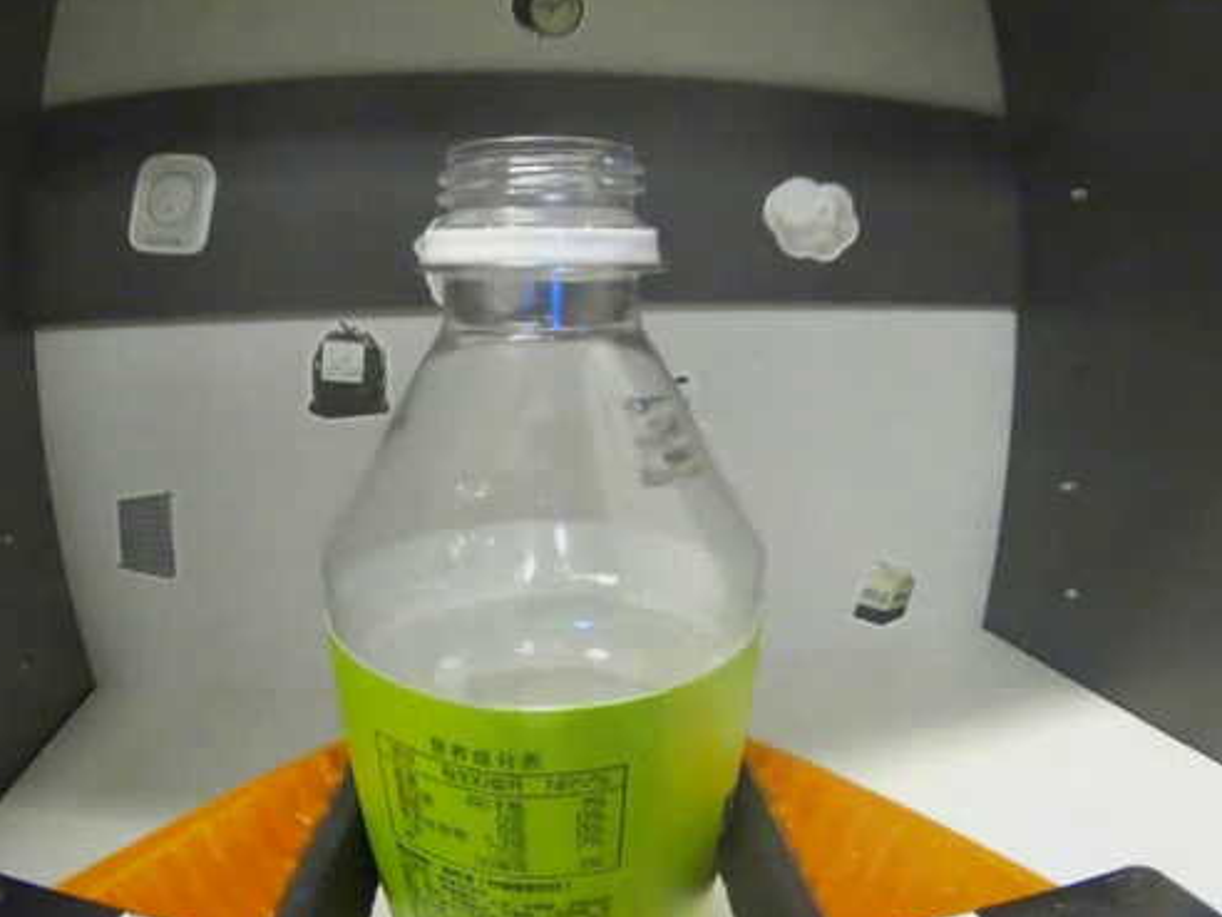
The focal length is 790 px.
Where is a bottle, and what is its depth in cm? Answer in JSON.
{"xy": [537, 555], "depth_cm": 9.0}
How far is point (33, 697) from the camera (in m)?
0.270
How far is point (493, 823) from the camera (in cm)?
8.8
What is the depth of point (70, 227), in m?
0.294
